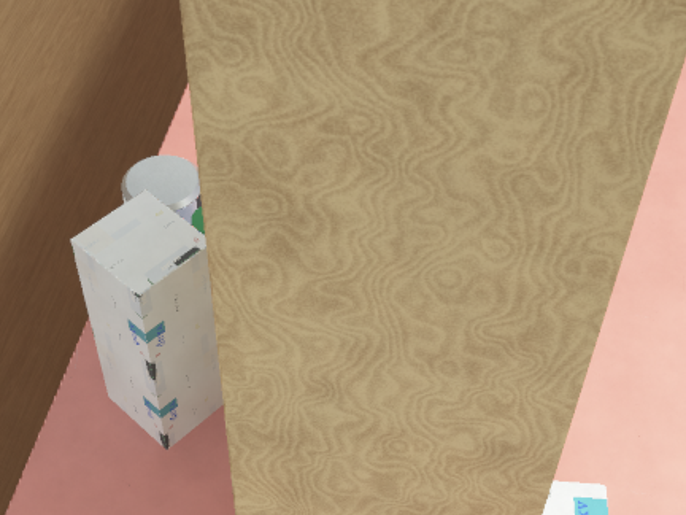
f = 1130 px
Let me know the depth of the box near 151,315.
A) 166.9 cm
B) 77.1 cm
B
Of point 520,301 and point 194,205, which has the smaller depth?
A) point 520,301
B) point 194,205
A
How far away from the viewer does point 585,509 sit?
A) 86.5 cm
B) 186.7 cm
A
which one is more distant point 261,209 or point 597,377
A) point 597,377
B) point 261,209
A
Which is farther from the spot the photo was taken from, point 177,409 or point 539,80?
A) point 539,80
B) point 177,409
B
